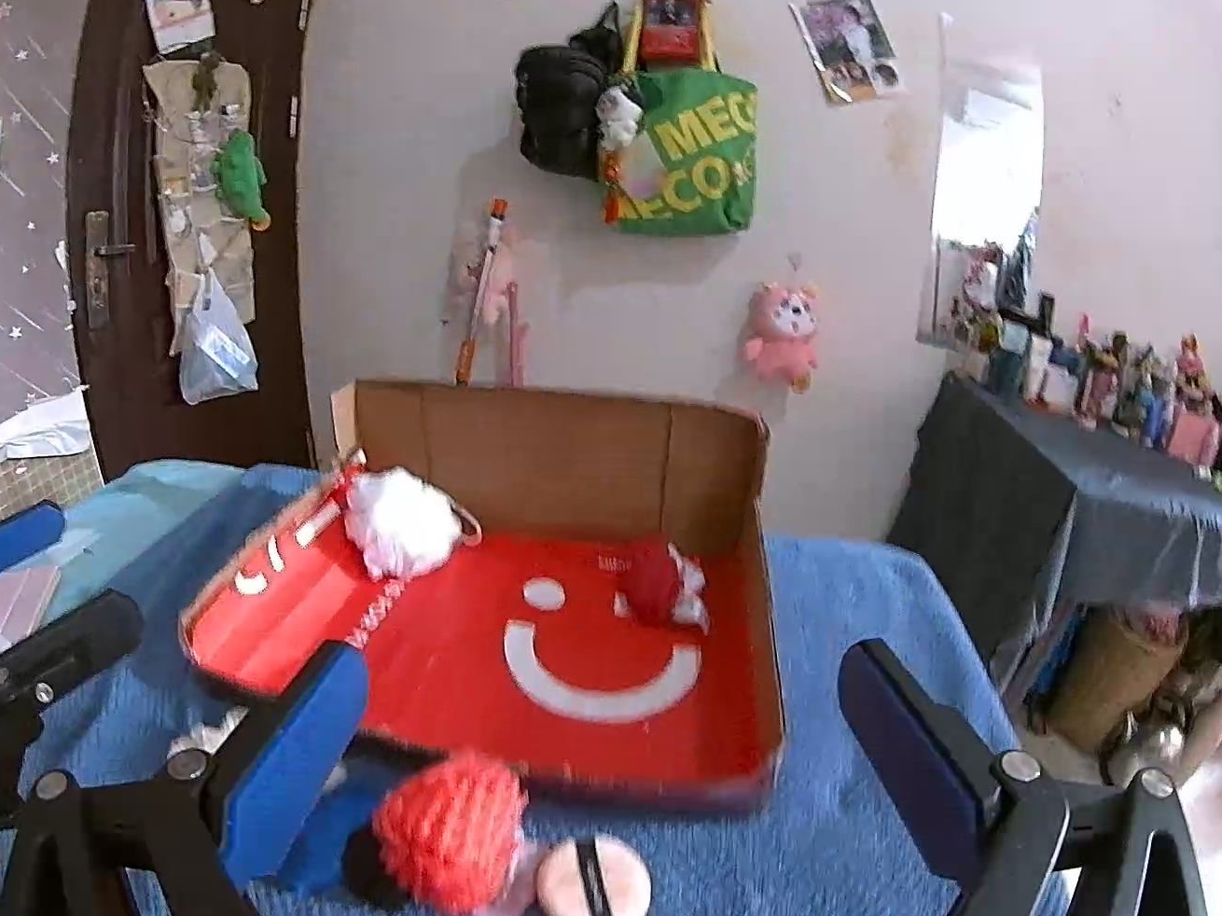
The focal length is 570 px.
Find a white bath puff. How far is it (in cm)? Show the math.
Position in the image: (399, 523)
Endpoints: (381, 471), (434, 570)
Apparent size = √((434 − 381)² + (570 − 471)²) = 112 px
True size ≈ 8.8 cm
Distance = focal length × true size / apparent size = 570 × 8.8 / 112 = 44.8 cm
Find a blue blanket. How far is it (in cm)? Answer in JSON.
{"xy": [861, 617], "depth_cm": 42.0}
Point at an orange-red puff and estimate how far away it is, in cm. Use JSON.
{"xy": [451, 826], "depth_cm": 19.5}
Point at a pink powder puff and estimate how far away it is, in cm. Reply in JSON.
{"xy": [594, 873], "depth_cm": 22.1}
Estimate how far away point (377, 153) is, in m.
1.28
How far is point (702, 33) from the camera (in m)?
0.93
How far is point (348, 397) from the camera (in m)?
0.47
